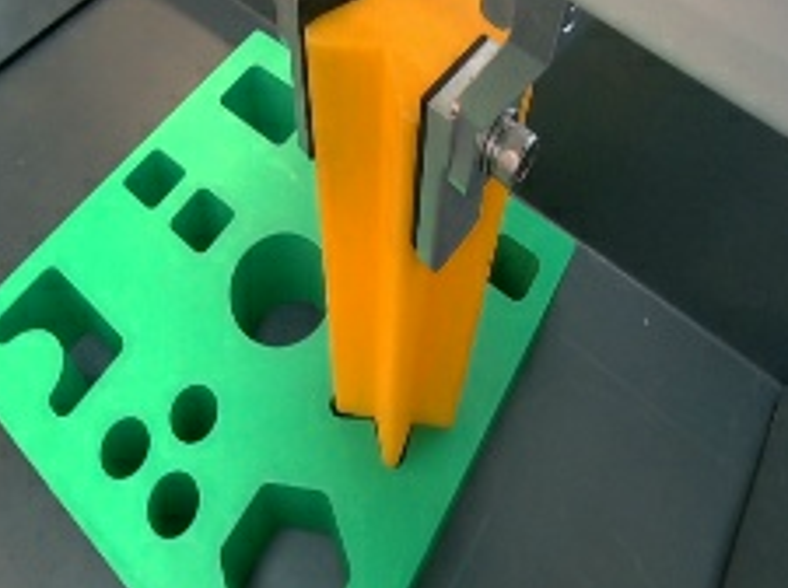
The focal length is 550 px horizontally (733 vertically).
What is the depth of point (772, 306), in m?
0.288
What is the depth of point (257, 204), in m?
0.297
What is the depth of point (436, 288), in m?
0.163
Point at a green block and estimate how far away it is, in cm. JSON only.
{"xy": [127, 362], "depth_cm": 25.7}
